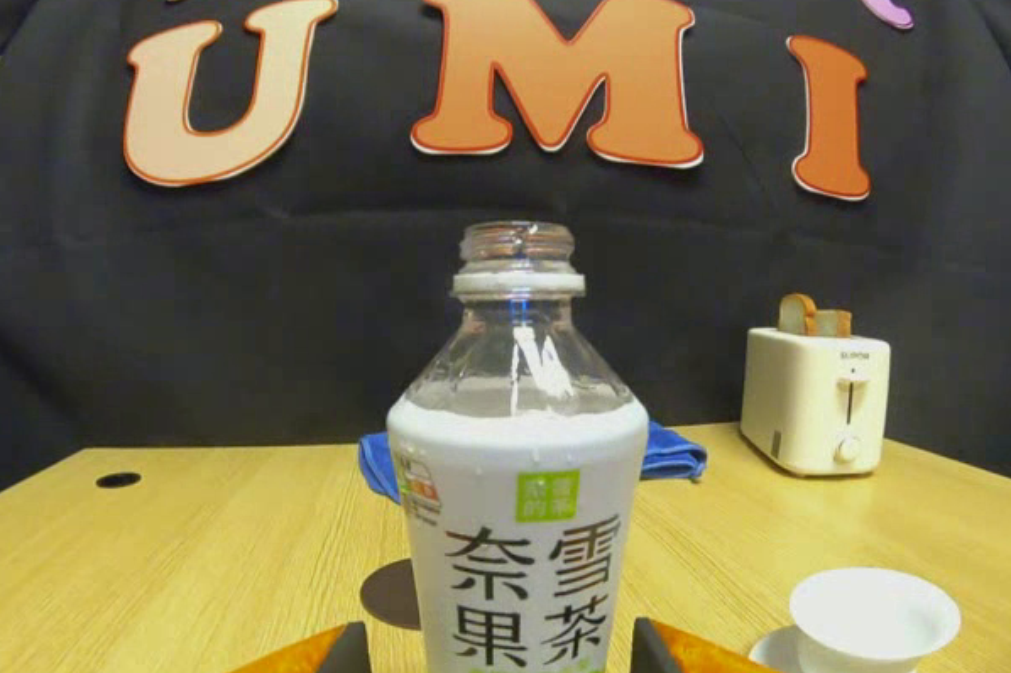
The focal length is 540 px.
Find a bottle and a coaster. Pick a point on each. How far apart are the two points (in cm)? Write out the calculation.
Bottle: at (519, 580), depth: about 10.7 cm
Coaster: at (389, 594), depth: about 31.9 cm
Gap across the image: about 12.0 cm
Depth gap = 31.9 - 10.7 = 21.2 cm
Straight-line distance = sqrt(gap across the image^2 + depth gap^2) = sqrt(12.0^2 + 21.2^2) = 24.4 cm
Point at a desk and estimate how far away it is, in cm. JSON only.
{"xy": [178, 580], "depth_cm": 31.3}
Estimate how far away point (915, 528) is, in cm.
37.0
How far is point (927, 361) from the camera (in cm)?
69.9
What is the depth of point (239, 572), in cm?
33.7
